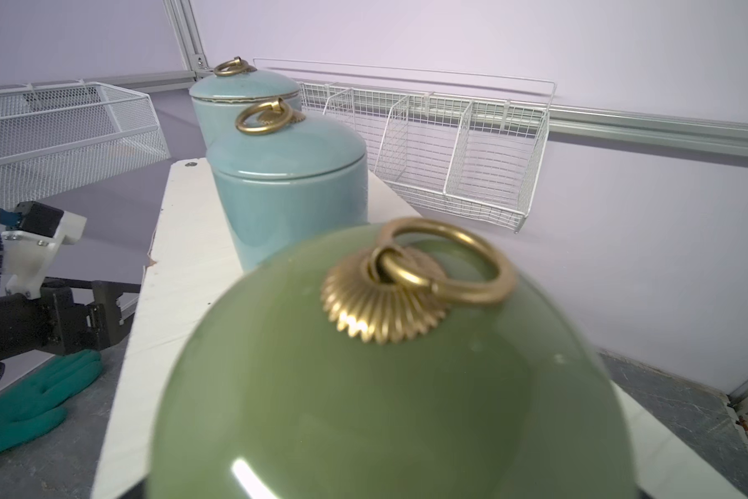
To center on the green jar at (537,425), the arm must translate right.
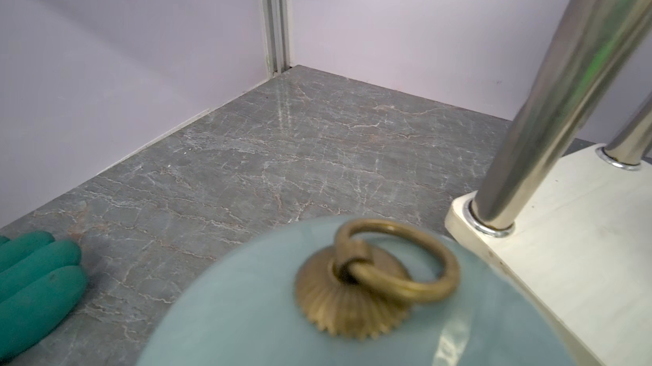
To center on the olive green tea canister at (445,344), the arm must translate right.
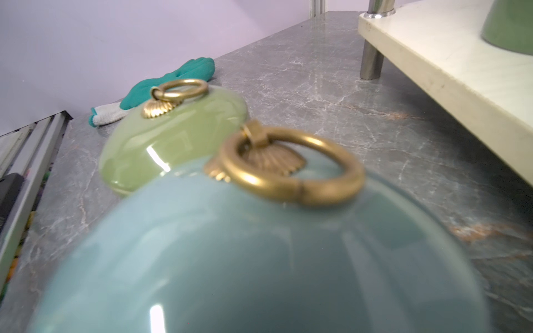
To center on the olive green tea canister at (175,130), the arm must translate left.
